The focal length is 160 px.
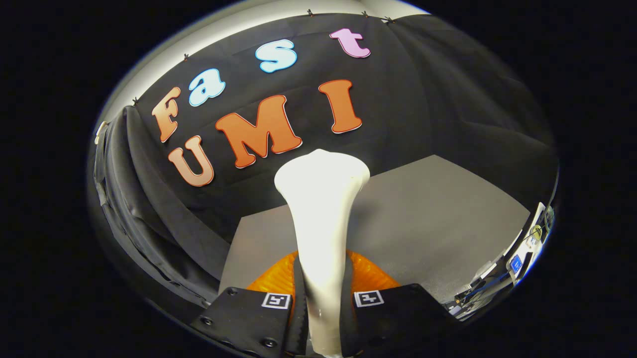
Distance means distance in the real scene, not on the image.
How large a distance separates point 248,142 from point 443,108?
99.7 centimetres

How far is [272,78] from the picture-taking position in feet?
1.587

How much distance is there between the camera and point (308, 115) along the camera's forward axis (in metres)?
0.575

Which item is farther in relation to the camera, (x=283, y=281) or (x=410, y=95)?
(x=410, y=95)

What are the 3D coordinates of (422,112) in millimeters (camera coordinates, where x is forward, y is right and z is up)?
(591, 478, 382)

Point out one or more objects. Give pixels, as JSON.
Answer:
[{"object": "grey tabletop", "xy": [438, 214]}, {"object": "dark garment", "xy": [150, 199]}, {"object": "white garment steamer", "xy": [321, 218]}]

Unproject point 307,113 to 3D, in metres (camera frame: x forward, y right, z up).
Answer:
(0.570, -0.059, 0.304)

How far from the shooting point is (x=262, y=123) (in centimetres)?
56.8

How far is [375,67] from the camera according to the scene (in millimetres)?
490

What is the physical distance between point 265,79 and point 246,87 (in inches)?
3.46

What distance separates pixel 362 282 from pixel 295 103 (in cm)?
64.3

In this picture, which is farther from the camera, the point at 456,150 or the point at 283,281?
the point at 456,150

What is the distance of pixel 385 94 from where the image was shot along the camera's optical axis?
0.552 m

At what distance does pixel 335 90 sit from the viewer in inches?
21.23

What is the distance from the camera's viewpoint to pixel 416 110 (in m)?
0.587

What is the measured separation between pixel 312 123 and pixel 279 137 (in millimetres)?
148

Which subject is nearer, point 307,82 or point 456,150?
point 307,82

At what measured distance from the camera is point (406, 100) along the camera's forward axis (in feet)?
1.851
